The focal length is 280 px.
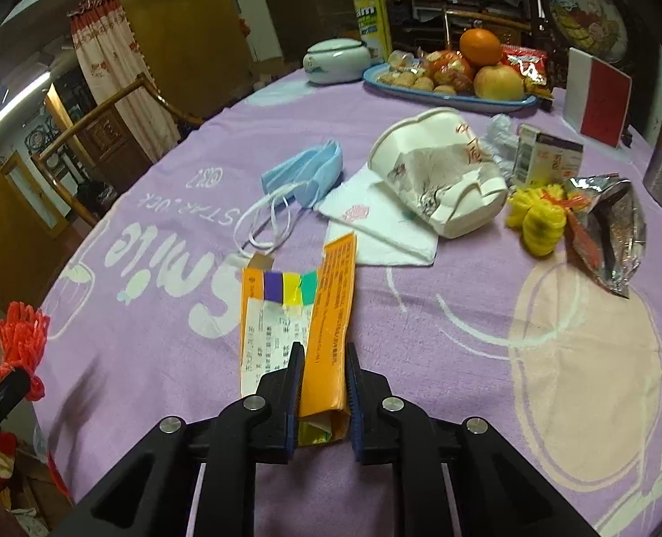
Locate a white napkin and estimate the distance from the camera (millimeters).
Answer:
(377, 228), 184 millimeters

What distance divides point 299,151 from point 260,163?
45 mm

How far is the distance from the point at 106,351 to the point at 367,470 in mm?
218

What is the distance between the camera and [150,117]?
1.281 meters

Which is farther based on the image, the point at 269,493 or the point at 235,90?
the point at 235,90

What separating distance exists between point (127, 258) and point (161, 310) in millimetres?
112

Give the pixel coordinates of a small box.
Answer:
(547, 156)

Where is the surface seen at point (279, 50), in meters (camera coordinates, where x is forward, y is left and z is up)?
(1.793, 0.430, 1.886)

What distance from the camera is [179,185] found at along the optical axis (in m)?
0.300

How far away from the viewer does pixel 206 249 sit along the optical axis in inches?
8.31

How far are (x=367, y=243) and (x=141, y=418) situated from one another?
193 mm

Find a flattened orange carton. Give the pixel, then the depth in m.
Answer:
(328, 300), 0.134 m

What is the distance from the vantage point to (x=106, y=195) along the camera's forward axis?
244.1 centimetres

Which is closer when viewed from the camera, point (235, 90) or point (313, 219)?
point (313, 219)

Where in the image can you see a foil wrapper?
[610, 241]

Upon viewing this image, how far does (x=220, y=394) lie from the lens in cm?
13.5

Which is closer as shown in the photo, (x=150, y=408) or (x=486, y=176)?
(x=150, y=408)

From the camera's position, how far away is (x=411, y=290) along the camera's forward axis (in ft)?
0.509

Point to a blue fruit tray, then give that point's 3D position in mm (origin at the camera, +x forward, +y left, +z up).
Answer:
(494, 103), at (276, -222, 228)

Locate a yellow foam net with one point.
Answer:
(538, 221)

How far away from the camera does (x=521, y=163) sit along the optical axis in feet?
0.481

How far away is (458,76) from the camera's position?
0.311m

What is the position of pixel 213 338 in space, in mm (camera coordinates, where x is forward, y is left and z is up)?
(158, 74, -43)
